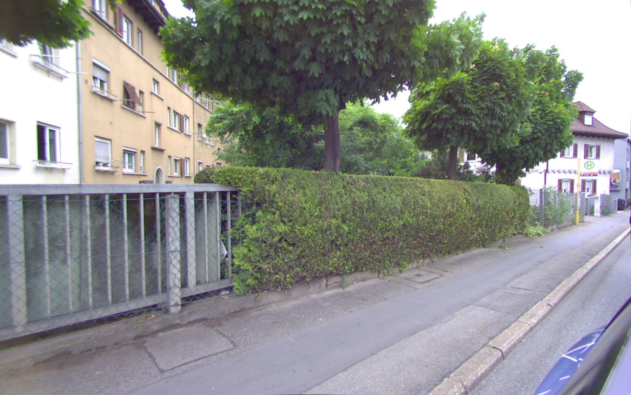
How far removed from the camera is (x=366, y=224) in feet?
15.8

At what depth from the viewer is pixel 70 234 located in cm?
276

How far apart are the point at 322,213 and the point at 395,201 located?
64.5 inches

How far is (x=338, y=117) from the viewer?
4909 millimetres

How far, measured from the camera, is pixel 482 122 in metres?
6.97

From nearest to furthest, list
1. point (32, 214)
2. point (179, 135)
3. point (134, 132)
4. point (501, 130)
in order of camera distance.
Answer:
1. point (32, 214)
2. point (501, 130)
3. point (134, 132)
4. point (179, 135)

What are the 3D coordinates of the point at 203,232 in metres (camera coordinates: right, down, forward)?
(-1.17, 0.40, 3.54)

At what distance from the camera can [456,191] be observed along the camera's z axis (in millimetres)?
6802

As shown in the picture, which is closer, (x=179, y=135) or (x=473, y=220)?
(x=473, y=220)

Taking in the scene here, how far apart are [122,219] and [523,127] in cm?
846

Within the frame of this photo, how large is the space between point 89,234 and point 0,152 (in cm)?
921

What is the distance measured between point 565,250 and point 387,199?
6338mm

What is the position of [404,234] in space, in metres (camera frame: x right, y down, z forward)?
(1.59, 0.67, 5.59)

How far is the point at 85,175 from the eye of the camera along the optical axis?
1229 cm

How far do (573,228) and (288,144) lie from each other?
12.7 metres

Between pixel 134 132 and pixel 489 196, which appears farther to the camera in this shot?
pixel 134 132

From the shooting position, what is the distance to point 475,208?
7.43m

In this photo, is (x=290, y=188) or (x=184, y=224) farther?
(x=290, y=188)

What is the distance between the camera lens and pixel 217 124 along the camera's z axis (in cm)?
1131

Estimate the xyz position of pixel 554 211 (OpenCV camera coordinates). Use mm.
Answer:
(9570, 657, 12821)

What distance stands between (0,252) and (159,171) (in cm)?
1805

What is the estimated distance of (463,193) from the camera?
7022mm

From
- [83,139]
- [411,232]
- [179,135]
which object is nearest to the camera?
[411,232]
